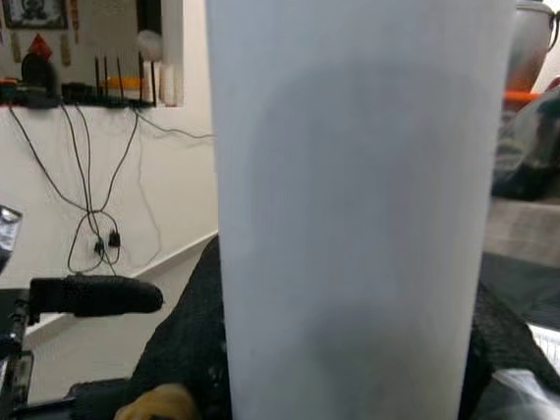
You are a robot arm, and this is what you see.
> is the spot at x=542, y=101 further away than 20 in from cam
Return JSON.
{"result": true}
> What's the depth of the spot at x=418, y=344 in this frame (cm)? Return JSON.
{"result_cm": 6.1}
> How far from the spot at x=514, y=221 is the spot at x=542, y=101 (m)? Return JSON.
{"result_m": 0.306}
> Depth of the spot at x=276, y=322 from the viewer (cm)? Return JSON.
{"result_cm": 6.0}
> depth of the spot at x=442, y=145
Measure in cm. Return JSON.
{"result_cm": 5.5}
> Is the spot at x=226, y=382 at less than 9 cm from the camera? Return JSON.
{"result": true}
